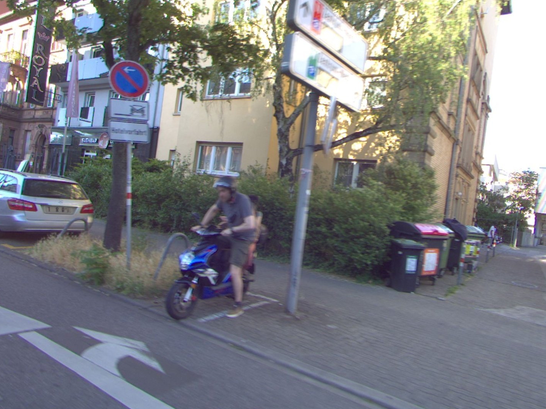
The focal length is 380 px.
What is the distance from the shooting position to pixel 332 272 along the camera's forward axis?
9074 mm

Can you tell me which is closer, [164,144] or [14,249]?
[14,249]

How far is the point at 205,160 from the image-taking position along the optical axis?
53.1 feet

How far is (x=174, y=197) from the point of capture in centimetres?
1250

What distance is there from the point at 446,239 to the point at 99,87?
73.7ft

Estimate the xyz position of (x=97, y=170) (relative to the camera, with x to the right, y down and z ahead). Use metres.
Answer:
(-7.13, -1.34, 16.16)

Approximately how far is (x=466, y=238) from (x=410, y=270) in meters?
3.79

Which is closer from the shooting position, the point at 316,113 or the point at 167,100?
the point at 316,113

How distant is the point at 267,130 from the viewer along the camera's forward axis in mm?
13770

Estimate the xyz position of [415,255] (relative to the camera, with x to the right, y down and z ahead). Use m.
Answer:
(3.03, 1.04, 7.80)

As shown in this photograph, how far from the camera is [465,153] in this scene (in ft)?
56.4

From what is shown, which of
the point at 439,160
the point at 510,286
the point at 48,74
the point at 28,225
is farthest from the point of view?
the point at 48,74

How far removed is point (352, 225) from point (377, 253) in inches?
38.8

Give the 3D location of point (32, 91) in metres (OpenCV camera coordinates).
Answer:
(-15.34, -7.00, 25.66)

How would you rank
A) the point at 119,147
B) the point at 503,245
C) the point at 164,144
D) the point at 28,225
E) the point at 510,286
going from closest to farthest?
the point at 119,147, the point at 28,225, the point at 510,286, the point at 164,144, the point at 503,245

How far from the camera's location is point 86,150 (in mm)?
24975

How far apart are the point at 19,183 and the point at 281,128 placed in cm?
677

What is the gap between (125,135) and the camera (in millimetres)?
6301

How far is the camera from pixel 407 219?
943cm

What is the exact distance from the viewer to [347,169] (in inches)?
521

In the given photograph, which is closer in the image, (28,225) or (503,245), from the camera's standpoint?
(28,225)

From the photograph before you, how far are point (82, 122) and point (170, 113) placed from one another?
8.25m

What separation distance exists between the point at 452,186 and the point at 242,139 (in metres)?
9.23
